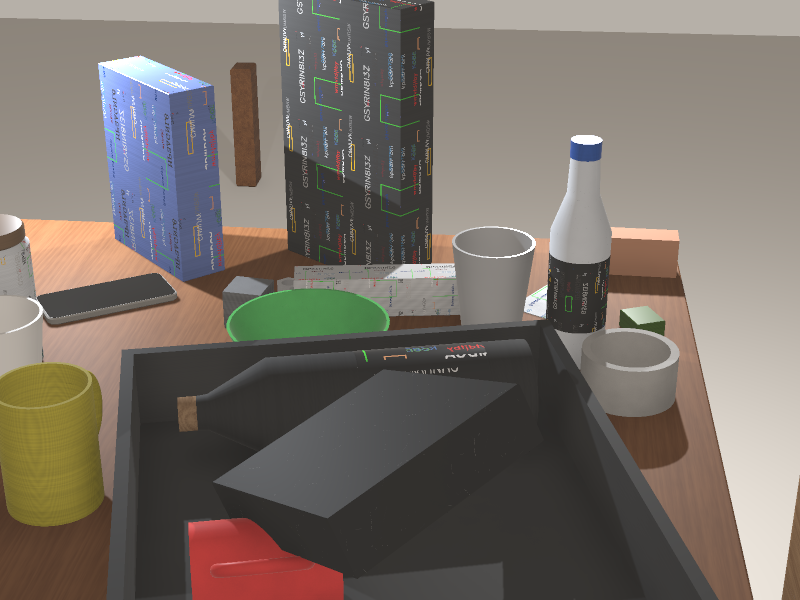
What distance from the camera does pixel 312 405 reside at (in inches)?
44.73

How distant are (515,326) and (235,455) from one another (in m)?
0.288

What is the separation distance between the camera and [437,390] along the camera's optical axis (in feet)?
3.205

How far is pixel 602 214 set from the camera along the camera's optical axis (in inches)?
50.71

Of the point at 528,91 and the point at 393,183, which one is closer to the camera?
the point at 393,183

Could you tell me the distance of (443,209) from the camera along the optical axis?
3.786 metres

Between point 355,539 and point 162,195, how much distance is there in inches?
29.79

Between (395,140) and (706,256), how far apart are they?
2192 millimetres

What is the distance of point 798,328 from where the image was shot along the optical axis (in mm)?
3087

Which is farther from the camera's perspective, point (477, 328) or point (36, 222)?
point (36, 222)

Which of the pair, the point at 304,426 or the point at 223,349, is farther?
the point at 223,349

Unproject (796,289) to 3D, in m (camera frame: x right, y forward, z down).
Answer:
(0.976, 3.286, -0.026)

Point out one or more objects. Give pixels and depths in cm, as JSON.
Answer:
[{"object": "phone", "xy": [105, 298], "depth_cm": 147.5}, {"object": "box", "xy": [163, 165], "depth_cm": 149.6}]

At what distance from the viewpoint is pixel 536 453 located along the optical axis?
46.78 inches

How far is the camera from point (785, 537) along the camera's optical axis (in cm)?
233.3

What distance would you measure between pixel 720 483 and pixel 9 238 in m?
0.693

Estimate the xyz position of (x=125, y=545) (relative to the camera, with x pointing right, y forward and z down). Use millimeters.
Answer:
(-193, 939, 173)

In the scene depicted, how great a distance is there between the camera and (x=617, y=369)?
4.058 ft
